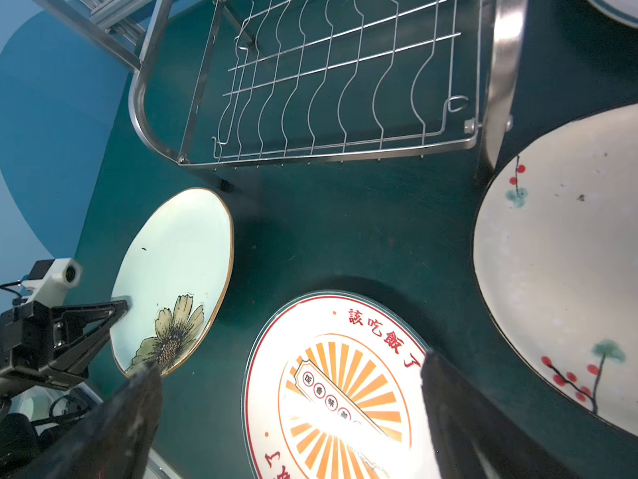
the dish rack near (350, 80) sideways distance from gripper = Right 8 centimetres
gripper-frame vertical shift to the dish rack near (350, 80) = Up 9 centimetres
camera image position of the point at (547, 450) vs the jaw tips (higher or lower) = Lower
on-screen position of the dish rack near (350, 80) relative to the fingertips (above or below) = Above
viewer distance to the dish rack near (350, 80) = 32 centimetres
